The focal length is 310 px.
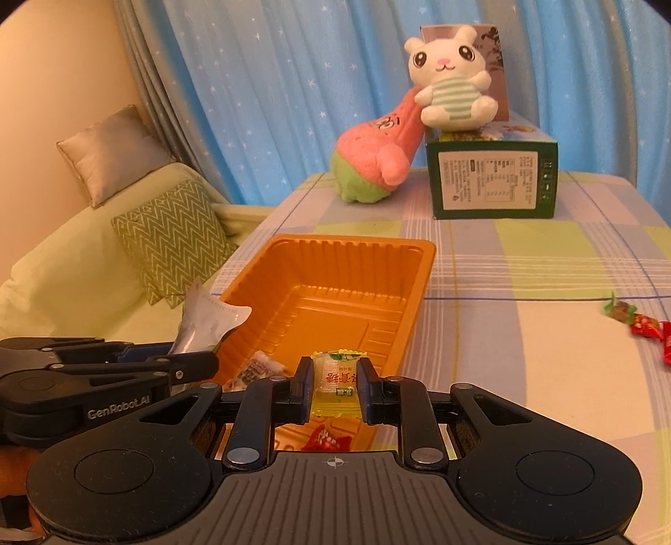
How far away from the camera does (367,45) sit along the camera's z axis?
0.657m

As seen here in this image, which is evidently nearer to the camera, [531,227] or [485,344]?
[485,344]

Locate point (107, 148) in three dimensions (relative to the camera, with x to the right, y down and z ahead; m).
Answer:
(-0.976, -0.611, 0.986)

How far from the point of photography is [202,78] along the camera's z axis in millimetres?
971

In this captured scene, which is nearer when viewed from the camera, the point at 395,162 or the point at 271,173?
the point at 395,162

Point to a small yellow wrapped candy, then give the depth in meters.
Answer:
[336,388], 0.131 meters

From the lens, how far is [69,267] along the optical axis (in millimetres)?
867

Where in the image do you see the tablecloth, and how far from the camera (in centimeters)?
(524, 336), 28.3 centimeters

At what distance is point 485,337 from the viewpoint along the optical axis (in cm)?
29.7

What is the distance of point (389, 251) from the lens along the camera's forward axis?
349 mm

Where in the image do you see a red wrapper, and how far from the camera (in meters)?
[327, 438], 0.242 meters

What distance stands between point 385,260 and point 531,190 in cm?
27.1

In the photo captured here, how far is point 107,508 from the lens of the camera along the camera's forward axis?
33 mm

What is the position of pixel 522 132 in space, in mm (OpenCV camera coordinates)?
(291, -244, 378)

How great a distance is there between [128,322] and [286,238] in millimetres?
1060

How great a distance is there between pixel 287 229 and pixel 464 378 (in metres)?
0.406

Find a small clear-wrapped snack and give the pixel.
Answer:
[258,367]

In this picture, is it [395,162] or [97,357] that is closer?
[97,357]

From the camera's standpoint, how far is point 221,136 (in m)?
1.157

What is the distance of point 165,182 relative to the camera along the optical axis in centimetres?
113.4

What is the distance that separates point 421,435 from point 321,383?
0.073 meters
